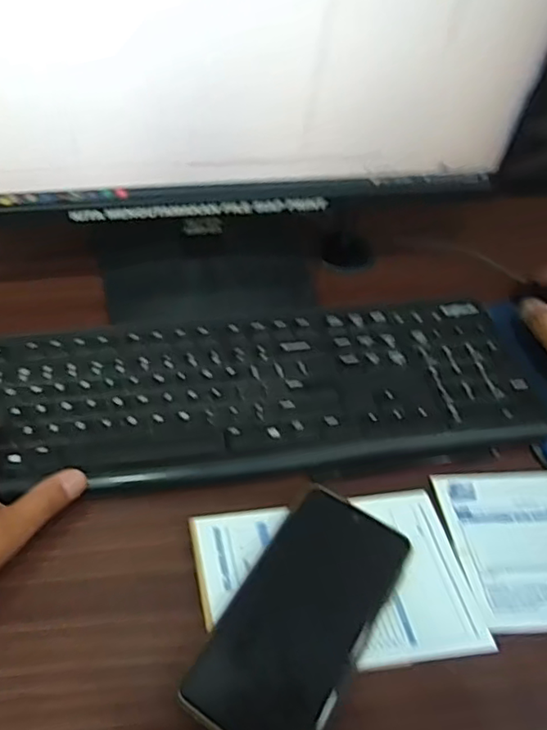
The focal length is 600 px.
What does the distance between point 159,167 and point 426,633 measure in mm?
379

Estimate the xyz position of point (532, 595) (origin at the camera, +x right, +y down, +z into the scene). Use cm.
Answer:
(15.8, 14.8, 40.6)

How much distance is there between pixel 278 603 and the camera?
13.97 inches

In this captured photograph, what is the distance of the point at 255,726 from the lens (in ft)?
1.027

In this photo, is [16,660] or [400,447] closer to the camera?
[16,660]

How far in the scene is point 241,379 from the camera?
469mm

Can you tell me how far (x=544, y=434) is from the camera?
489 millimetres

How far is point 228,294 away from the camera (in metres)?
0.544

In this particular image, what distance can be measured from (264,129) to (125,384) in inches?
8.71

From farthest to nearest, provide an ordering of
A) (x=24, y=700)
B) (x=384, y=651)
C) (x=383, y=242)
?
(x=383, y=242)
(x=384, y=651)
(x=24, y=700)

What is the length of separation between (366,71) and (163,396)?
28.0 centimetres

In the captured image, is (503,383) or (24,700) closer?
(24,700)

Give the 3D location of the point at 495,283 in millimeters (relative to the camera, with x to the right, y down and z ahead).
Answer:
(192, -70, 599)

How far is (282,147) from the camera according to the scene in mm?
494

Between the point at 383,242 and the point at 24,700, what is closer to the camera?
the point at 24,700

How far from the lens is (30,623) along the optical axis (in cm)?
33.8

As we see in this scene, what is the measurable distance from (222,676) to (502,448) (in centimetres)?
27.1

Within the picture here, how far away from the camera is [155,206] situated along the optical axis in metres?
0.499

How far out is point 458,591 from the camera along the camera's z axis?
397 mm

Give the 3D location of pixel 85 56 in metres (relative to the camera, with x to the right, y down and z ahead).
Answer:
(-0.131, -0.208, 0.409)

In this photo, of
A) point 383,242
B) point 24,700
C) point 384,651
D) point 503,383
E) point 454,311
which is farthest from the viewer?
point 383,242

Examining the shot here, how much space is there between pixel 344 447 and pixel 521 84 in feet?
0.999

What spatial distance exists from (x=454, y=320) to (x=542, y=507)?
0.168 meters
